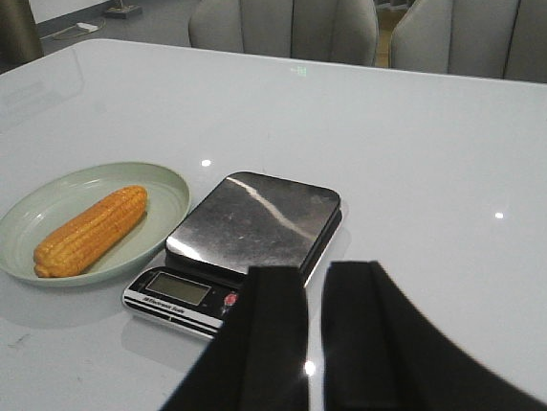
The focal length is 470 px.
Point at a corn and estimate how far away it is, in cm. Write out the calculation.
Location: (79, 242)
Opposite edges: (36, 272), (146, 199)
Size in pixels = sqrt((146 - 36)^2 + (272 - 199)^2) = 132 px
Actual size ≈ 12.6 cm
Distance from the camera = focal length * actual size / size in pixels = 470 * 12.6 / 132 = 44.9 cm
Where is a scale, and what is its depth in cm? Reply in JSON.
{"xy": [258, 219], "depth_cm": 46.3}
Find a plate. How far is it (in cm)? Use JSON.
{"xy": [55, 202], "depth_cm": 54.9}
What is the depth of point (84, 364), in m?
0.381
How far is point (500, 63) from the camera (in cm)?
110.1
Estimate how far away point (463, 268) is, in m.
0.452
